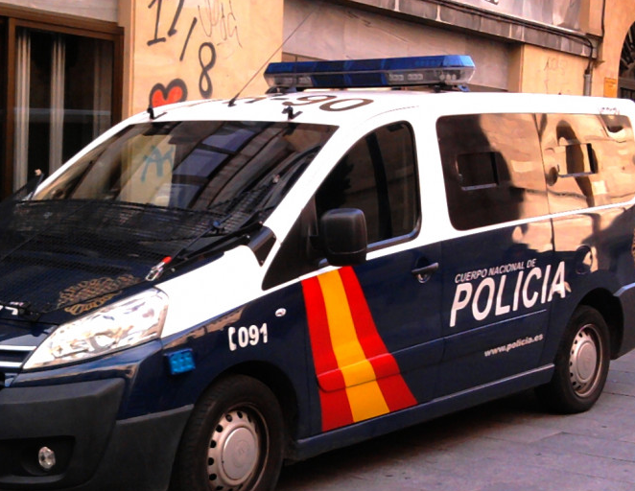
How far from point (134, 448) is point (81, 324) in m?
0.54

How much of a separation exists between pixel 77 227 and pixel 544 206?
119 inches

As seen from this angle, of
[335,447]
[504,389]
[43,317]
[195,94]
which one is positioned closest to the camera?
[43,317]

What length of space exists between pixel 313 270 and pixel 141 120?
1702 mm

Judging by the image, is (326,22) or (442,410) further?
(326,22)

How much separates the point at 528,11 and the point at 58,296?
37.7 ft

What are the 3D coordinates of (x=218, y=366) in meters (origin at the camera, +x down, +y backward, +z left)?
(0.51, -5.25, 0.42)

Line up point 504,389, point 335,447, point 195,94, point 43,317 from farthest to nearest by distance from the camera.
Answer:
point 195,94, point 504,389, point 335,447, point 43,317

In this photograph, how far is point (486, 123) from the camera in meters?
7.18

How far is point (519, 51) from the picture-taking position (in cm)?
1549

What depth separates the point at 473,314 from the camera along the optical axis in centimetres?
689

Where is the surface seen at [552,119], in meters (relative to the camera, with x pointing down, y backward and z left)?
(-0.78, -7.80, -1.46)

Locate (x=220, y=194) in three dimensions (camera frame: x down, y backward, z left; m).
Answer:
(-0.24, -5.93, 0.46)

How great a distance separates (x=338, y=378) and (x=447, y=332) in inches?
37.7

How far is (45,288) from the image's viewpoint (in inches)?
205

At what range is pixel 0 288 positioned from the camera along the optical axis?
529cm

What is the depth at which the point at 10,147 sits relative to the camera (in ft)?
29.7

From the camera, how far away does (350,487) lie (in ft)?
20.5

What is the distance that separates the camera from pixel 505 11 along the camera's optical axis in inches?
594

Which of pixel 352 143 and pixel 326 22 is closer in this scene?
pixel 352 143

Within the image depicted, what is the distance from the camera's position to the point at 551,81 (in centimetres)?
1599

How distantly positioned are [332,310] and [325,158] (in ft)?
2.40

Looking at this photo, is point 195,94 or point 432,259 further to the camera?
point 195,94
